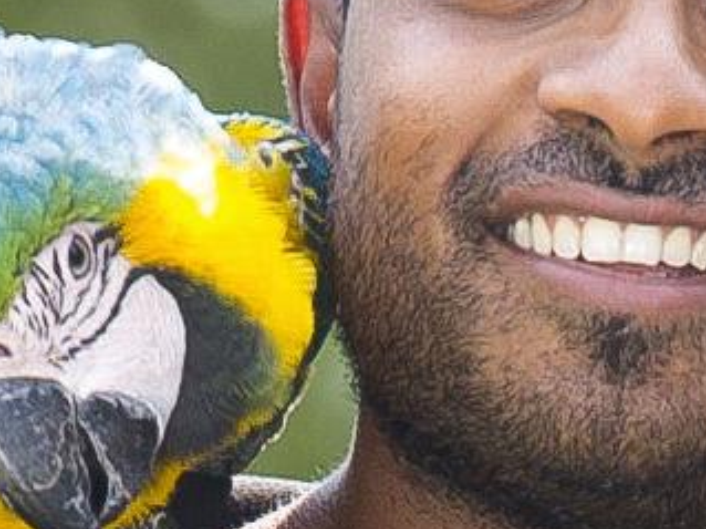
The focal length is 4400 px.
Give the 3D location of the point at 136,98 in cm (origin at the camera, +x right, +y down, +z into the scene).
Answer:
(-25, -19, 500)

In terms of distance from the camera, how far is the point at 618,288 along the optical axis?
467cm

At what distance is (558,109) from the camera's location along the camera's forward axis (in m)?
4.69

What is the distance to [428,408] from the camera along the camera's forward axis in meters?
4.86

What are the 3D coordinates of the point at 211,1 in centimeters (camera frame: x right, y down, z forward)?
(-62, -116, 1931)

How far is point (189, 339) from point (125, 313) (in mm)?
137

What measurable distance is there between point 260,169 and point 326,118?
333 millimetres

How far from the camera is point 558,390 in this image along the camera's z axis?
467 cm

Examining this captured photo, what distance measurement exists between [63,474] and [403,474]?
19.6 inches

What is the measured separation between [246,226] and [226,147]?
0.64 ft

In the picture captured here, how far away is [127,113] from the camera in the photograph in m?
4.95

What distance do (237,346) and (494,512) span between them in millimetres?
364

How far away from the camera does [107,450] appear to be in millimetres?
4852

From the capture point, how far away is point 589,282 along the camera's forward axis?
4.68 metres

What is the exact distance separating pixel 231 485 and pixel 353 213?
0.62m

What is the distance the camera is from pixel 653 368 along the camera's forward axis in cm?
467

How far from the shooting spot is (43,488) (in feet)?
15.6

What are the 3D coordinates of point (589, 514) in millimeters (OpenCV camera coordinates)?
(259, 274, 4822)
